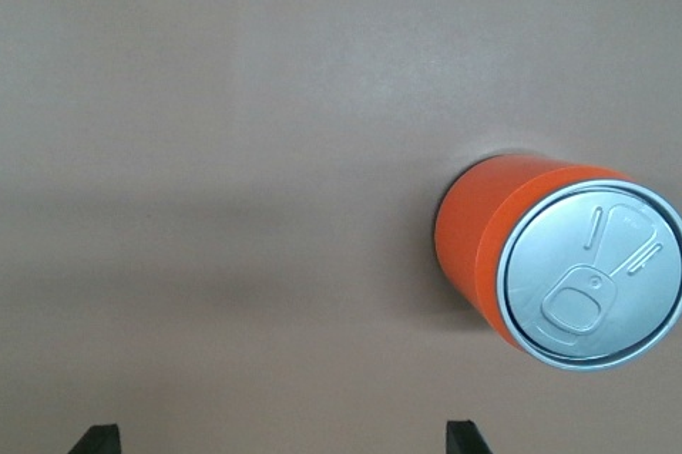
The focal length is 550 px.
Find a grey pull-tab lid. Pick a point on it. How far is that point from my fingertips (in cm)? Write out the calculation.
Where the fingertips would meet: pixel (284, 430), depth ≈ 16.4 cm
Grey pull-tab lid: pixel (597, 259), depth ≈ 44.6 cm
Forward = object depth − fingertip depth = 44.6 − 16.4 = 28.2 cm
Right of the fingertips ≈ 23.5 cm
Down from the fingertips ≈ -3.6 cm
Distance = √(forward² + right² + down²) = √(28.2² + 23.5² + (-3.6)²) = 36.9 cm
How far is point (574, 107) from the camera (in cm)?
62.0
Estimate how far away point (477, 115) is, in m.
0.621
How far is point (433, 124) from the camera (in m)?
0.623
